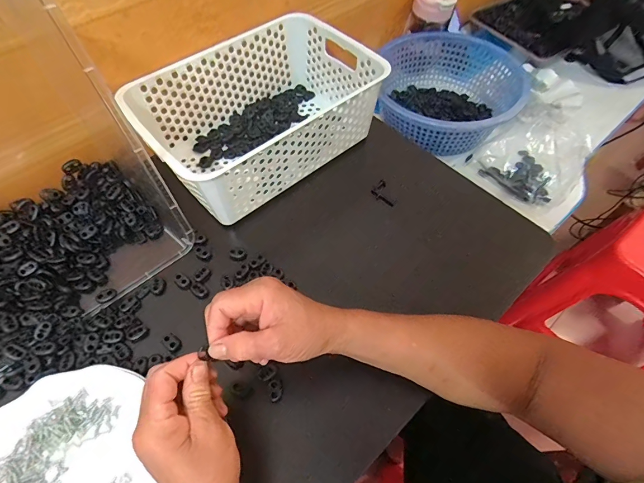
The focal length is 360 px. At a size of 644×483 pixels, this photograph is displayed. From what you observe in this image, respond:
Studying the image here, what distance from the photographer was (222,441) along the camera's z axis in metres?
0.254

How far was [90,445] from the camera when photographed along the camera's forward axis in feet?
1.090

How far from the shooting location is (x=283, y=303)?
28.3cm

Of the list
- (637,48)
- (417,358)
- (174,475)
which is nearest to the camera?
(174,475)

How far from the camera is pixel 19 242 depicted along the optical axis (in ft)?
1.357

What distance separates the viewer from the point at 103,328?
39.5 centimetres

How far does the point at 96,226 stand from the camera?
446 millimetres

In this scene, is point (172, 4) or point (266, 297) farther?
point (172, 4)

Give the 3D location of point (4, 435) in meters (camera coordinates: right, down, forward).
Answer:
(-0.288, 0.175, 0.325)

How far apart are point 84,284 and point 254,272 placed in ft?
0.644

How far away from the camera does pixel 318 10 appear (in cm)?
98.5

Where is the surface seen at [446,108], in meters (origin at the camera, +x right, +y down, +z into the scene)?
(0.246, -0.262, 0.705)

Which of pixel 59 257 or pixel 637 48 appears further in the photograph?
pixel 637 48

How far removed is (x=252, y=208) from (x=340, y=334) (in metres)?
0.235

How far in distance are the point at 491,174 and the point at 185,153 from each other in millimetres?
505

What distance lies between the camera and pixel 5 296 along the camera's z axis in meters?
0.389

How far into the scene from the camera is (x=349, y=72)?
53.4cm

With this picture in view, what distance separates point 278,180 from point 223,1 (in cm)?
25.5

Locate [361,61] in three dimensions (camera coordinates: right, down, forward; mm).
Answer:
(56, -253, 503)

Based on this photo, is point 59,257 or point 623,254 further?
point 623,254

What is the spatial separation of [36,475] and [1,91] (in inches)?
14.90

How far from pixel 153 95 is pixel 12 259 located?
260 mm

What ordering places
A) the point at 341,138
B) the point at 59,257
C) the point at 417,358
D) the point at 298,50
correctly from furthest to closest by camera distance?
1. the point at 298,50
2. the point at 341,138
3. the point at 59,257
4. the point at 417,358
